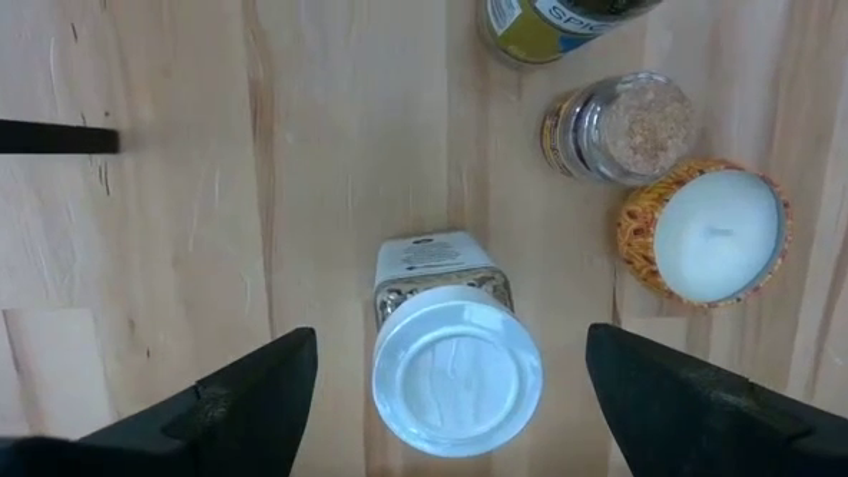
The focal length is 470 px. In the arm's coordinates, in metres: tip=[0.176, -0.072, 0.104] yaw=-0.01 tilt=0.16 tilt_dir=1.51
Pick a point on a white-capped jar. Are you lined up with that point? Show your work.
White-capped jar: at (454, 357)
Going straight down, the gripper lands at: (446, 337)
Offset right in the picture: about 0.002 m
Offset up in the picture: about -0.005 m
Picture right, in the arm's axes = (cos(yaw), sin(yaw)) = (cos(-0.01), sin(-0.01)) = (1.000, -0.010)
Picture up, in the arm's axes = (-sin(yaw), cos(yaw)) = (0.010, 1.000)
Move = offset right * picture right + offset up * picture up = 0.002 * (1.000, -0.010) + (-0.005) * (0.010, 1.000) = (0.002, -0.005) m
New position = tip + move = (0.176, -0.072) + (0.002, -0.005) = (0.178, -0.077) m
Length of the move = sqrt(0.002^2 + (-0.005)^2) = 0.005 m
Lined up (within 0.02 m)? 0.005 < 0.02, so yes
